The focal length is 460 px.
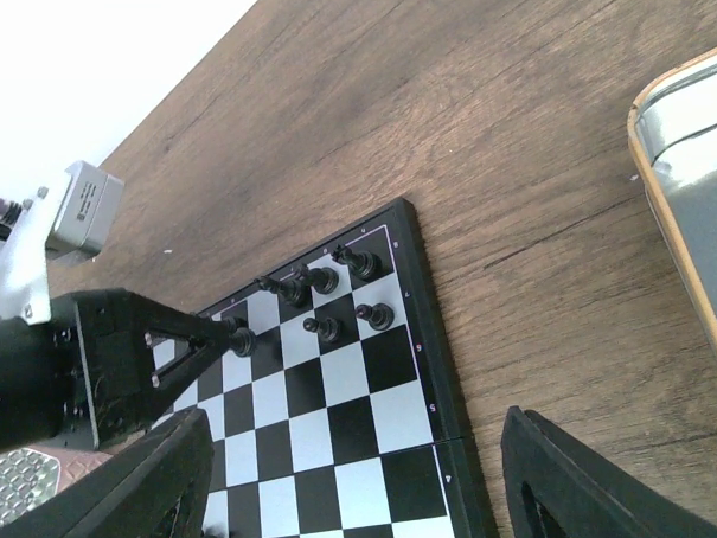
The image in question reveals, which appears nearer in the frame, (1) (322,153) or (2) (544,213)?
(2) (544,213)

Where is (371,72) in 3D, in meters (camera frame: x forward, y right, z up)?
(0.355, 0.010, 0.150)

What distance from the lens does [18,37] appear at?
51.6cm

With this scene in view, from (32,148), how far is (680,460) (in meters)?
0.803

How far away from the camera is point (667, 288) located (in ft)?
0.655

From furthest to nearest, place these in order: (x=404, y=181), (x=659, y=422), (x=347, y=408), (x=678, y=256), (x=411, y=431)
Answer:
(x=404, y=181)
(x=347, y=408)
(x=411, y=431)
(x=659, y=422)
(x=678, y=256)

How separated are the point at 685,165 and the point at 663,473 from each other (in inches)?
5.14

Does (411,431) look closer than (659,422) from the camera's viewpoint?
No

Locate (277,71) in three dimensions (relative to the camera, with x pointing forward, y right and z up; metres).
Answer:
(0.438, -0.077, 0.187)

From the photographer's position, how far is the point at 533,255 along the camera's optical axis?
0.239 m

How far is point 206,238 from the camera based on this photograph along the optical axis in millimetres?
435

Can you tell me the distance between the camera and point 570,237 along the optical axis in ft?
0.756

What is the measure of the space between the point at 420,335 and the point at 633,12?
7.94 inches

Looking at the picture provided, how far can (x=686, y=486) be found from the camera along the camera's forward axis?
17.8 centimetres

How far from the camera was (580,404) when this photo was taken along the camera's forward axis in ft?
0.682

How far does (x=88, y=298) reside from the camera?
190mm

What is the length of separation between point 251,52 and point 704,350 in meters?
0.463

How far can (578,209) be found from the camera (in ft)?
0.761

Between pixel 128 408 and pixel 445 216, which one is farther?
pixel 445 216

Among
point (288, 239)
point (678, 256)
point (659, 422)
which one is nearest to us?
point (678, 256)

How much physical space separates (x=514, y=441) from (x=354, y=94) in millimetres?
318

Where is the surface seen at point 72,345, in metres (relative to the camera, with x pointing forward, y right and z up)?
(0.190, -0.120, -0.032)

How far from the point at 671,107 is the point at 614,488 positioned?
175mm
